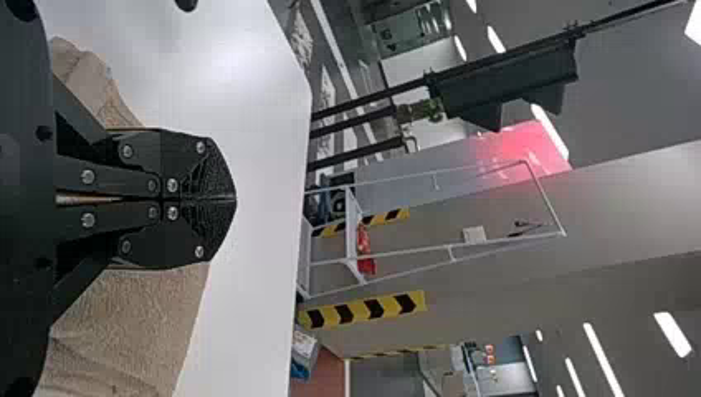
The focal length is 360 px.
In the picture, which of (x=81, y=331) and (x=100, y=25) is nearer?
(x=81, y=331)

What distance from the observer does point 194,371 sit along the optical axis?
315 mm

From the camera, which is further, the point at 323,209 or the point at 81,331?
the point at 323,209

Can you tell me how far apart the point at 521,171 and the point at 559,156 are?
0.312m

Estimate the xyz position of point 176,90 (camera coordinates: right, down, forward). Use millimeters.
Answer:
(-194, -115, 385)

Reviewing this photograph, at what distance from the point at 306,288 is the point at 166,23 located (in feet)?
6.709

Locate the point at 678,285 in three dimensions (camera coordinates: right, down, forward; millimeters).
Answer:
(1793, 491, 1979)

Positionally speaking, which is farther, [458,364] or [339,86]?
[458,364]

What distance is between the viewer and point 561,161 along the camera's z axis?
240.0 centimetres

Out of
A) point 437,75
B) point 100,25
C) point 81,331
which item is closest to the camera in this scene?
point 81,331

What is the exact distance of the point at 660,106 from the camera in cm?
325.7

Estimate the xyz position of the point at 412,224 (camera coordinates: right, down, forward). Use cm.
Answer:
(37.6, 18.0, 239.1)

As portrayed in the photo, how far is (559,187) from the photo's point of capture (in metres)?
2.161

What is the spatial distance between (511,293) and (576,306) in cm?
50.2

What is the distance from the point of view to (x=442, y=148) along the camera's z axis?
2722mm

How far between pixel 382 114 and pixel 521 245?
120.2cm

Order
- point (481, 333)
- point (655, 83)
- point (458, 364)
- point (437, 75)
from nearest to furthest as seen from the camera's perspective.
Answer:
1. point (437, 75)
2. point (481, 333)
3. point (655, 83)
4. point (458, 364)

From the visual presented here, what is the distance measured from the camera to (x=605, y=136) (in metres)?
4.112

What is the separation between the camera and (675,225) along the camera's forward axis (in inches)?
71.50

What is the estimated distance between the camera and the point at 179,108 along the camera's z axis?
383mm

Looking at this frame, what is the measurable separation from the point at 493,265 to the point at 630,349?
11.793ft

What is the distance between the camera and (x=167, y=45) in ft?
1.270

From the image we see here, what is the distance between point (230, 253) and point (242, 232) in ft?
0.126
